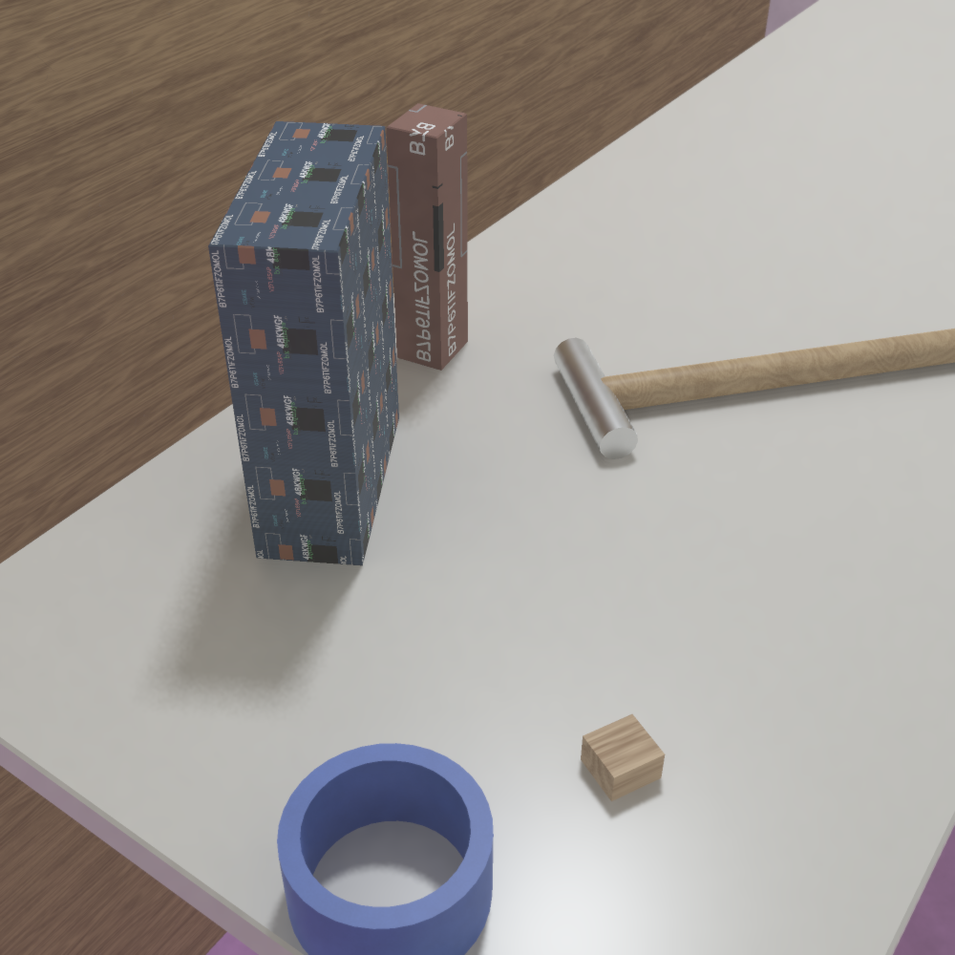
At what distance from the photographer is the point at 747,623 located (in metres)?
0.71

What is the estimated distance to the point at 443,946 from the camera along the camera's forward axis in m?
0.54

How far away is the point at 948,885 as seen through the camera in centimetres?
164.8

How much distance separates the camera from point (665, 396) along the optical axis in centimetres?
86.2

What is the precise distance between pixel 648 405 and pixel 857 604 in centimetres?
21.6

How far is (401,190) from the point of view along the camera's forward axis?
83.0 centimetres

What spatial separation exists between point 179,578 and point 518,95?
0.87 m

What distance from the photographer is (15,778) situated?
1144mm

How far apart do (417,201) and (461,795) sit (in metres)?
0.42

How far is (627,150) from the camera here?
47.19 inches

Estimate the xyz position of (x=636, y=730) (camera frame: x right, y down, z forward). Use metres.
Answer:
(0.081, 0.129, 0.630)

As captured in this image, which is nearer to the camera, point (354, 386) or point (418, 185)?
point (354, 386)

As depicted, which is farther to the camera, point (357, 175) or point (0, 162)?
point (0, 162)

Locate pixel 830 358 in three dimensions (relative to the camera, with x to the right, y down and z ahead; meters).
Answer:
(0.252, -0.085, 0.882)

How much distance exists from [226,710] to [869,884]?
0.34m

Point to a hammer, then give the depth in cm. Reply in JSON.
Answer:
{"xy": [729, 377], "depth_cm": 86.9}

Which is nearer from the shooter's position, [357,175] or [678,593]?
[357,175]

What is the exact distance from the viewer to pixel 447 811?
1.924 feet
